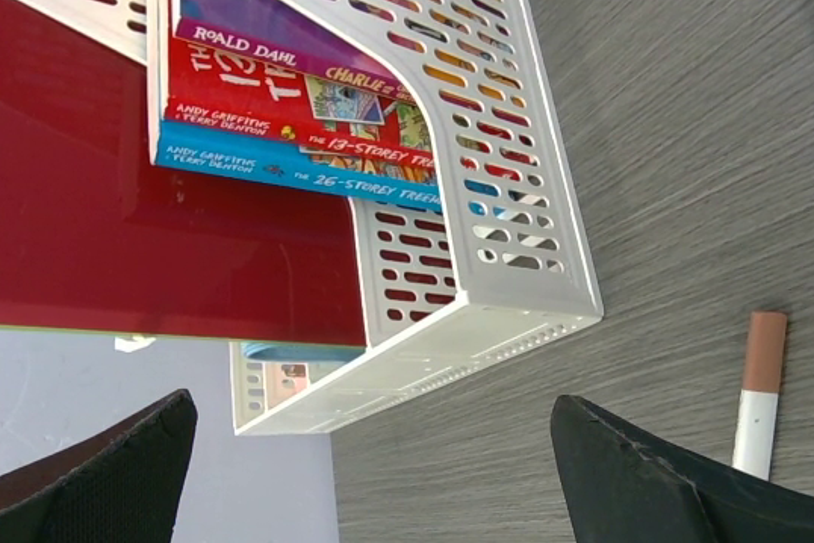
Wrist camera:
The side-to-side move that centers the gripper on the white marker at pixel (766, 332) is 14.5 centimetres to the right.
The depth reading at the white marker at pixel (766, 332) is 22.2 centimetres.
